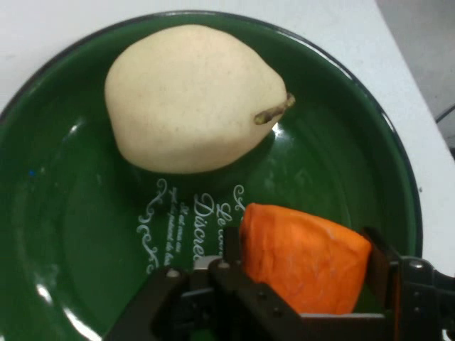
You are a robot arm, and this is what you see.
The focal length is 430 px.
Can you estimate how wide the pear actually is?
Answer:
8.3 centimeters.
Please give distance of the pear located at (189,99) from the green plate located at (57,235).
Answer:
11.1 centimeters.
Range to the pear?
Answer:
20.0 centimeters.
Depth to the green plate, please.
Answer:
24.0 centimeters.
